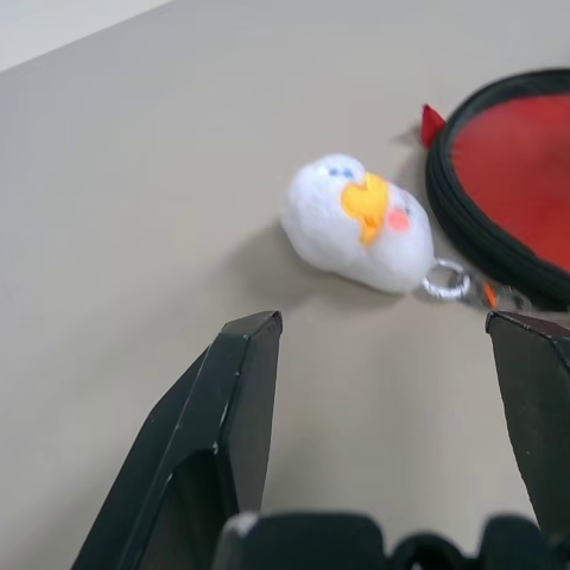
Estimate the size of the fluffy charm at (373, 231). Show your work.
Actual size ≈ 6.4 cm
Endpoints: (289, 190), (432, 261)
Size in the image = √((432 − 289)² + (261 − 190)²) = 160 px
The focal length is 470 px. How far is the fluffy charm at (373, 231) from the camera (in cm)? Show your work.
Depth = focal length × actual size ÷ size in the image = 470 × 6.4 ÷ 160 = 18.8 cm
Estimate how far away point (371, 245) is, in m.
0.177
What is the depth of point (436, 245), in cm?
21.7
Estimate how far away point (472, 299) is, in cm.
19.8
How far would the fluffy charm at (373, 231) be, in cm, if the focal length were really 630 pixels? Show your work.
Depth = focal length × actual size ÷ size in the image = 630 × 6.4 ÷ 160 = 25.2 cm
